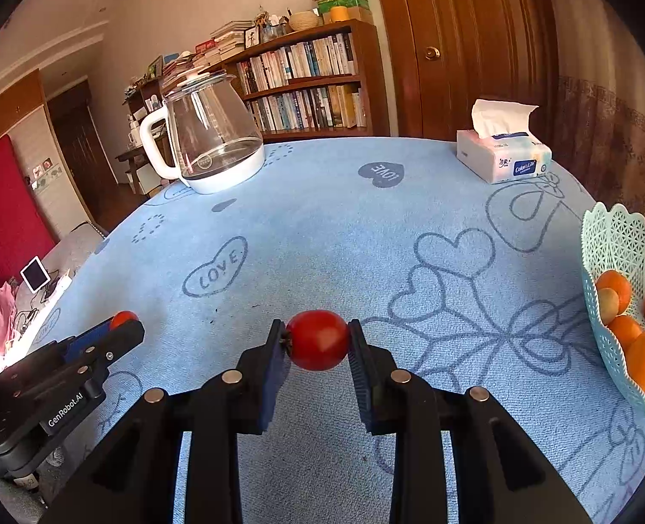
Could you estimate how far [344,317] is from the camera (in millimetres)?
182

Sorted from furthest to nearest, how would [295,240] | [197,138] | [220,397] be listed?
[197,138]
[295,240]
[220,397]

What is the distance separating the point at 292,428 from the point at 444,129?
133.2cm

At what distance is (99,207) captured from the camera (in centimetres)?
299.1

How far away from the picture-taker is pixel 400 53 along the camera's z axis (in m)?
0.900

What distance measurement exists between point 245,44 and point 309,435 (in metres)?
1.592

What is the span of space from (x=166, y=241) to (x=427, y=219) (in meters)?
0.310

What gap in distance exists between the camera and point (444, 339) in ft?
0.499

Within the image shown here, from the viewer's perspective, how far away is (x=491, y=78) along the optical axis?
75.6cm

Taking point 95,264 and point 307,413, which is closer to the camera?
point 307,413

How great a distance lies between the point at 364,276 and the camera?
0.206m

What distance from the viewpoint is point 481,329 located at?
14.9 centimetres

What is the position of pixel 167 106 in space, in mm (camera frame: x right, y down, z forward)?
(-246, -250, 309)

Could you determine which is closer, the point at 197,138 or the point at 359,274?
the point at 359,274

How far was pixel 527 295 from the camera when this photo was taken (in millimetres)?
157

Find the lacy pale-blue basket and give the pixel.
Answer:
[609,238]

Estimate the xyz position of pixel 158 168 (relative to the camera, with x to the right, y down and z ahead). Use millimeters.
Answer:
(-296, -170, 384)

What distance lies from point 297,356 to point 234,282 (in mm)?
138
